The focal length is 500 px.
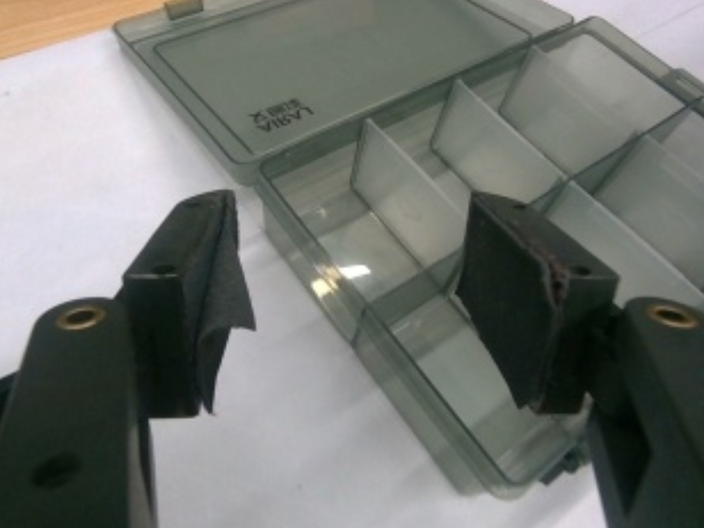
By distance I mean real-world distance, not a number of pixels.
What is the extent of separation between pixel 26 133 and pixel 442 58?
21.7 centimetres

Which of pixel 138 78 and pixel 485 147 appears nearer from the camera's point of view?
pixel 485 147

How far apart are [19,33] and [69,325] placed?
11.23 inches

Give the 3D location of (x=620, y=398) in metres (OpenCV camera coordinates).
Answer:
(0.040, 0.020, 0.077)

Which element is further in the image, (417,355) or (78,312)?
(417,355)

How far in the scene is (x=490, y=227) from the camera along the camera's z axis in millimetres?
101

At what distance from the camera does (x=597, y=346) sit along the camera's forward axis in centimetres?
8.1

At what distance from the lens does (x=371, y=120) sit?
0.194 metres

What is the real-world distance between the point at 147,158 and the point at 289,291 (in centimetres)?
9.3

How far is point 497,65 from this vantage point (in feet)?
0.740

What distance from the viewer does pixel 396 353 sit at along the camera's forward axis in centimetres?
14.8

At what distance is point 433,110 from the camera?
0.245 metres

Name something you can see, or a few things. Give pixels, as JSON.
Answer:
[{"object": "box", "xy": [481, 181]}]

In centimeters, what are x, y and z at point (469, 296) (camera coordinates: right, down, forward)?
(2.6, 0.7, 11.3)

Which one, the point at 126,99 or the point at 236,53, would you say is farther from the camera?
the point at 236,53

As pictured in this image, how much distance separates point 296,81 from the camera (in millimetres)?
255

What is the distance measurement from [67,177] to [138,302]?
0.167 metres

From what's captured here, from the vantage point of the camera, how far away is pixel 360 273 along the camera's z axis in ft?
0.670
